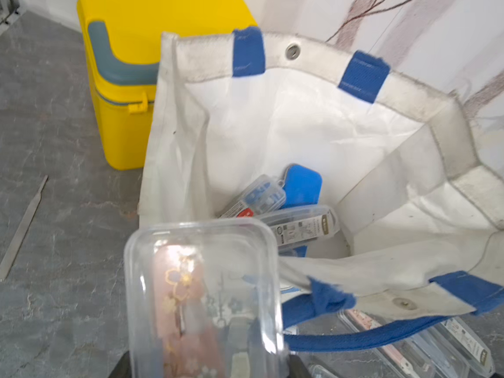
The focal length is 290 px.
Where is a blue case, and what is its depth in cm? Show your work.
Pixel: (303, 182)
Opposite edges: (301, 205), (303, 167)
Apparent span = √((303 - 301)² + (205 - 167)²) = 38 px
Actual span ≈ 4.6 cm
Depth = focal length · actual span / apparent span = 290 · 4.6 / 38 = 35.1 cm
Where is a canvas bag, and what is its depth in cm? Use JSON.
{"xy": [465, 142], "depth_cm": 24.8}
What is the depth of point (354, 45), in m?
0.452
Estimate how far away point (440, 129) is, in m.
0.262
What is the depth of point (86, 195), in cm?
36.4
